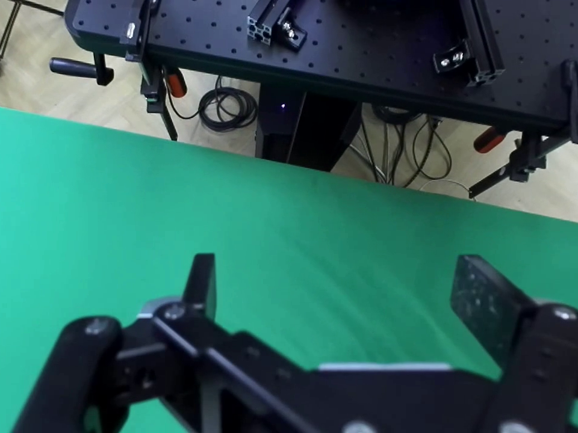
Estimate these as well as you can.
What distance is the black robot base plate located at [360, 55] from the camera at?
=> 52 cm.
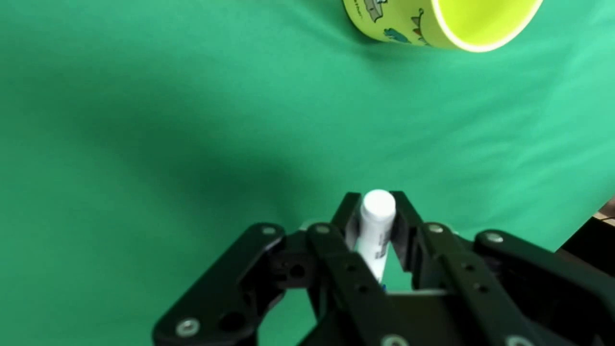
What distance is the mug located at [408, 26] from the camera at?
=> 20 cm.
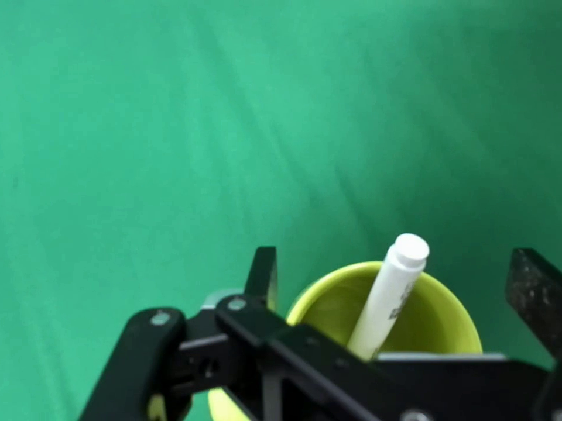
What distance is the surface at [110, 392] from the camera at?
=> 9 cm.
